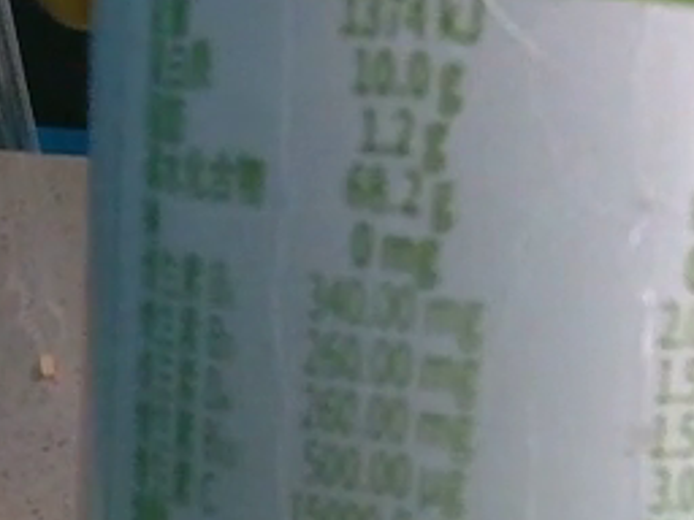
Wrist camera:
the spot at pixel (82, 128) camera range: 84.4 centimetres
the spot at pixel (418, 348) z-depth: 4.1 centimetres
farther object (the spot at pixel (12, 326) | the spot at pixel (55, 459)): the spot at pixel (12, 326)
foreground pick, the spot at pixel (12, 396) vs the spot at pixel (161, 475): the spot at pixel (161, 475)
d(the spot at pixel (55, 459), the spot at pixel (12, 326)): 12.4 centimetres
